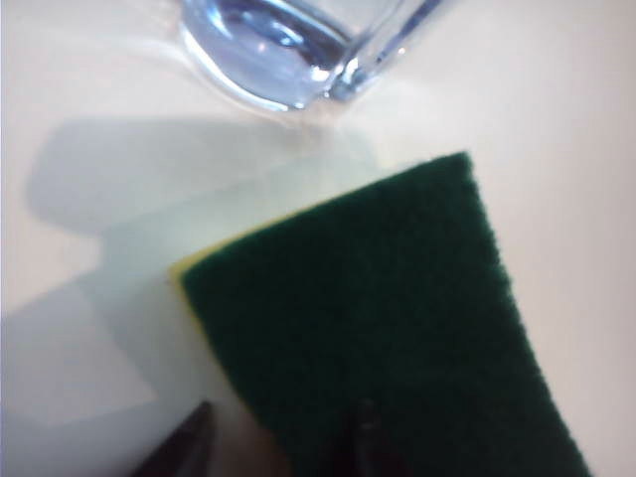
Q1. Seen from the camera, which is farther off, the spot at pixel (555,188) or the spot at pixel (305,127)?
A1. The spot at pixel (555,188) sits farther back.

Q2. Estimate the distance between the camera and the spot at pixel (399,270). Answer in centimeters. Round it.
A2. Approximately 12 cm.

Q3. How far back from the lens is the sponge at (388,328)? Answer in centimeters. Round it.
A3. 11 cm or so.

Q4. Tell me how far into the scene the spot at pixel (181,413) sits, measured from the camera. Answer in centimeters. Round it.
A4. 10 cm from the camera.

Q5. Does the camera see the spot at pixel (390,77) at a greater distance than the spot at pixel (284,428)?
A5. yes

